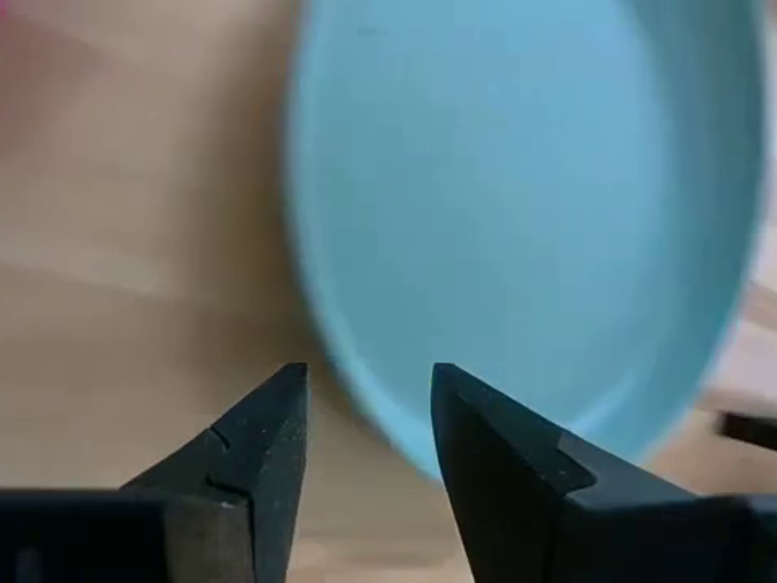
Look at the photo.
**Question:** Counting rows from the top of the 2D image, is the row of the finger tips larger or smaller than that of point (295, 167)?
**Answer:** The row number is larger for the finger tips.

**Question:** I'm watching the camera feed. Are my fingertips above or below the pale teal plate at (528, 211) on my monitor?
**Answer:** The fingertips appear below the pale teal plate at (528, 211) in the picture.

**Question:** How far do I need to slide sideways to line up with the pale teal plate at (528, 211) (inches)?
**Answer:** Just about 1.9in to the right.

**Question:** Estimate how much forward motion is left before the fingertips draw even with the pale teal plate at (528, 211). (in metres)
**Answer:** About 0.059m, forward only.

